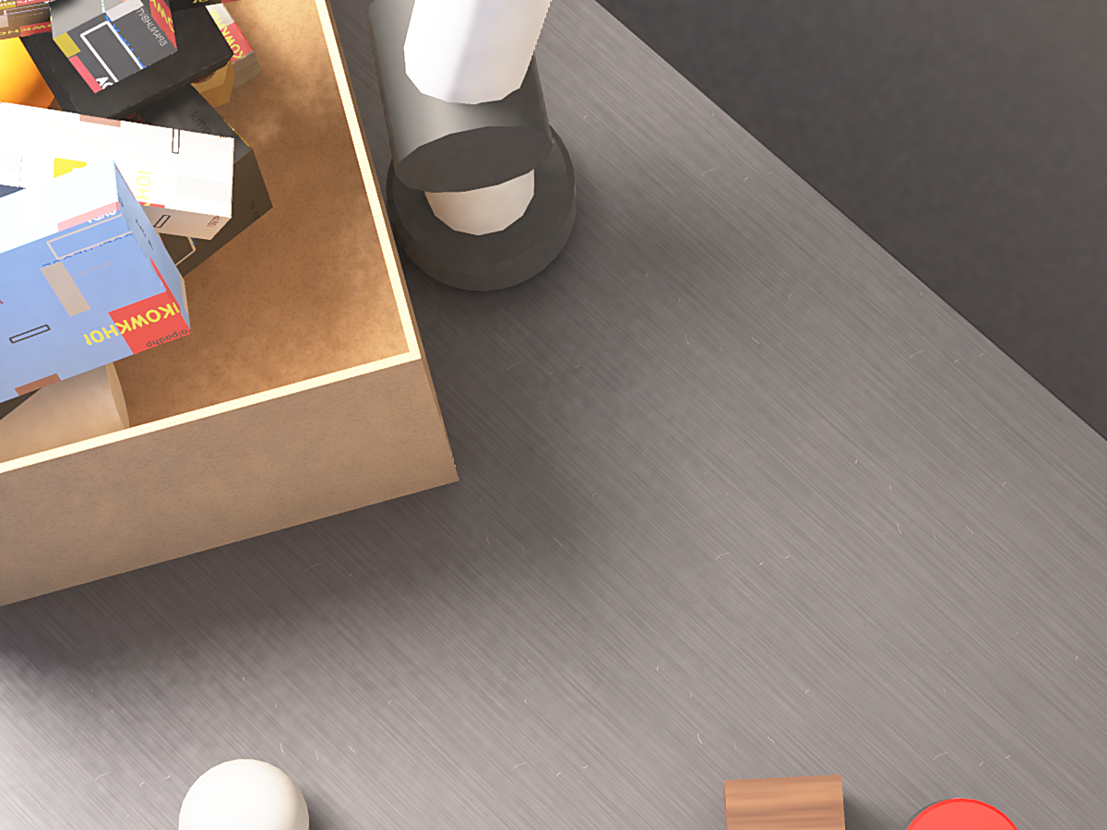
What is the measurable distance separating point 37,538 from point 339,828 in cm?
22.2

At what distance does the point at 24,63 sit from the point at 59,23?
20.6 cm

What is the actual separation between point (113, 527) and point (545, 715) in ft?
0.817

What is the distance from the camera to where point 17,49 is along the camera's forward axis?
58.47 inches

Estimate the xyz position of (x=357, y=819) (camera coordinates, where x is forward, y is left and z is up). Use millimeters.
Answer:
(1424, 103, -213)

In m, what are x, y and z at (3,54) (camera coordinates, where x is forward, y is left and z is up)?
(1.482, 0.302, 0.197)

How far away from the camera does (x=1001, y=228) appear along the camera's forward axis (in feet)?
7.009

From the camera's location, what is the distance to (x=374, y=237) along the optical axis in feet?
4.965

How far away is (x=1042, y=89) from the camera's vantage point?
1.876 metres

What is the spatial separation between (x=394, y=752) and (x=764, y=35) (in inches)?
37.51

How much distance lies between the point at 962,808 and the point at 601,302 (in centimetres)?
36.0

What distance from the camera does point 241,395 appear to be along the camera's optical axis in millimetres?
1491

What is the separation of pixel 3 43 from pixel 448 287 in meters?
0.278

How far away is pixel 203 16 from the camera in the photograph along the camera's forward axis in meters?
1.411

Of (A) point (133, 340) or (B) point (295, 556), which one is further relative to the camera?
(B) point (295, 556)

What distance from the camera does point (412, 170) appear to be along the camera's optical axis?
1337 mm

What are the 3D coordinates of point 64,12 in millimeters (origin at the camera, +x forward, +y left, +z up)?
(1293, 234, 193)

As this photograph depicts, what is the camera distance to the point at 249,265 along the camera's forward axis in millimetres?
1512

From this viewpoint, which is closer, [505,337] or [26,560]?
[26,560]

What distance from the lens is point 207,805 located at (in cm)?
136.6
